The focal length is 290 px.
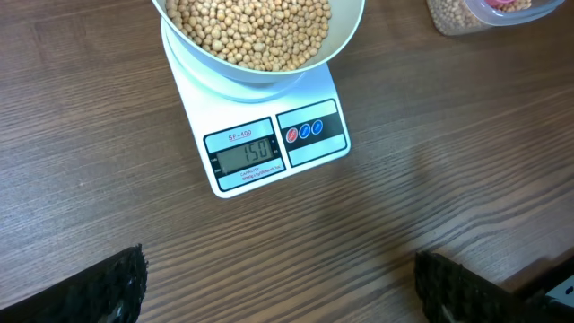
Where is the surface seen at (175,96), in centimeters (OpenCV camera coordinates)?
(-11.0, -6.4, 28.3)

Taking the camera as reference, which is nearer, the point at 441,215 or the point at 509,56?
the point at 441,215

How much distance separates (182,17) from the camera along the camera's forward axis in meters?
0.233

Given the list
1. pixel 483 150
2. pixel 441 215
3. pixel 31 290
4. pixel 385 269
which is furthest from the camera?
pixel 483 150

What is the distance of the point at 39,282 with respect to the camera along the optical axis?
24.0 centimetres

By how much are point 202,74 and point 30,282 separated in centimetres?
22.4

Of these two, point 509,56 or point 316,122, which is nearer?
point 316,122

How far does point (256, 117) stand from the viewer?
0.282 metres

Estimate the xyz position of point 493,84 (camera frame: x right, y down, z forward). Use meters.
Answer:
(0.286, -0.108, 0.402)

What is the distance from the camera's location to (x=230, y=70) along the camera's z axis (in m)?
0.207

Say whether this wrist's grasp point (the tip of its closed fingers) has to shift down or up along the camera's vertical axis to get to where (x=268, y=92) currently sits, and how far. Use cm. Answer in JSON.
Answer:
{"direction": "up", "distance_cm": 9.8}

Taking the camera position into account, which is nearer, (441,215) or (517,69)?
(441,215)

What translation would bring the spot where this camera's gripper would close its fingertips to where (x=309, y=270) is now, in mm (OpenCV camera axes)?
(23, 80, 210)

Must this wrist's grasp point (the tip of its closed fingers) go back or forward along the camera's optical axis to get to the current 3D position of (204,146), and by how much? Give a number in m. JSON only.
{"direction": "forward", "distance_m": 0.173}

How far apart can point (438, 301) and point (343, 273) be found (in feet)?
0.792

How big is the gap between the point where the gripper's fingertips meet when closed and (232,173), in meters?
0.189

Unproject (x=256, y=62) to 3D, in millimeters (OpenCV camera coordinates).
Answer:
(-27, -85, 246)

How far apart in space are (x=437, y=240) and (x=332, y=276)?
0.143 metres

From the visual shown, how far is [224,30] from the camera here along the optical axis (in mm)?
241

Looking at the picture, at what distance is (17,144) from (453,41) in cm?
49.7

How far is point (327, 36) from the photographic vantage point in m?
0.265

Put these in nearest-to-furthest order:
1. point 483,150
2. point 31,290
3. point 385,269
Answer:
point 31,290
point 385,269
point 483,150

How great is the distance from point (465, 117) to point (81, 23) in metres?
0.448

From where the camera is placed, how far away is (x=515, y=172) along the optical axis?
398 mm

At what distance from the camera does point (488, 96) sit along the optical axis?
39.7 cm

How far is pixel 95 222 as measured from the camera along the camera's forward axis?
0.255 meters

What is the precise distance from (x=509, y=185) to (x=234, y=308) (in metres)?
0.388
